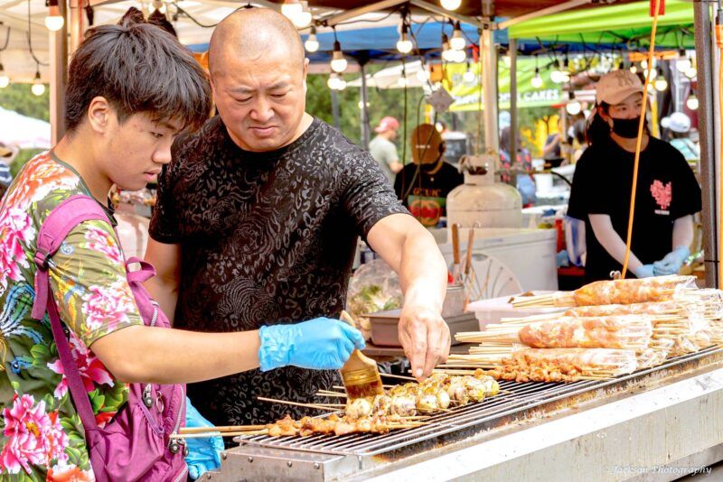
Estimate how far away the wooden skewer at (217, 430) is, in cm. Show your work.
Endpoints: (179, 431), (266, 428)
True span: about 17.6 cm
Span in the image = sqrt((266 - 179)^2 + (431 - 428)^2) = 87 px
Focal length: about 980 px
Depth = focal length * true span / span in the image = 980 * 17.6 / 87 = 198.3 cm
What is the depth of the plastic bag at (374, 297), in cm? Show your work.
Endpoints: (393, 271), (350, 316)
True span: about 28.6 cm
Span in the image = sqrt((393 - 350)^2 + (316 - 271)^2) = 62 px
Depth = focal length * true span / span in the image = 980 * 28.6 / 62 = 452.1 cm
